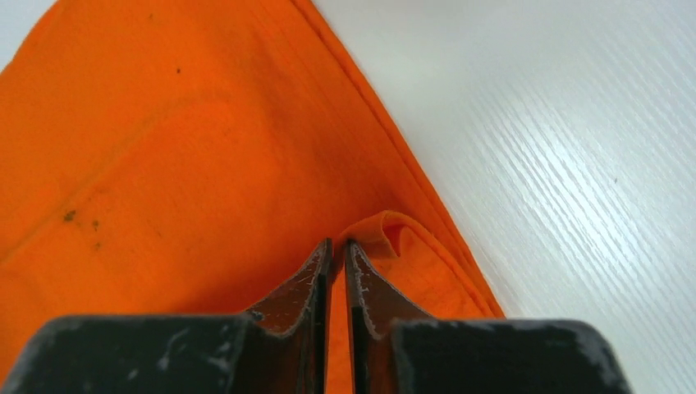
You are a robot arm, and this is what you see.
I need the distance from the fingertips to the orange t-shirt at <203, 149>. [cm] 11.5
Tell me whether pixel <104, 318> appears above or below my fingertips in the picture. below
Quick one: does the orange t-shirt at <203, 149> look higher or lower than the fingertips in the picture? higher
